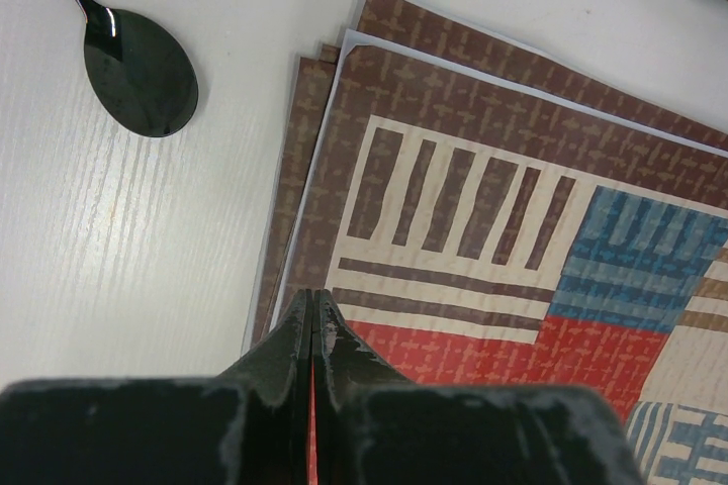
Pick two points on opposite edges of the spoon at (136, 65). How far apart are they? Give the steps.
True size ≈ 4.0 cm
Edge pixels: (87, 72), (188, 59)
Size in pixels = √((188 - 87)² + (72 - 59)²) = 102 px
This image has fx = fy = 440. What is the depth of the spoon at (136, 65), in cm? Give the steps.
Depth = focal length × true size / size in pixels = 440 × 4.0 / 102 = 17.3 cm
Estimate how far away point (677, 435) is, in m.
0.318
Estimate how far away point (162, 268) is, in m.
0.210
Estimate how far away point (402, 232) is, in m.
0.225
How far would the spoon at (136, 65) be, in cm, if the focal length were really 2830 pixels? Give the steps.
Depth = focal length × true size / size in pixels = 2830 × 4.0 / 102 = 111.0 cm
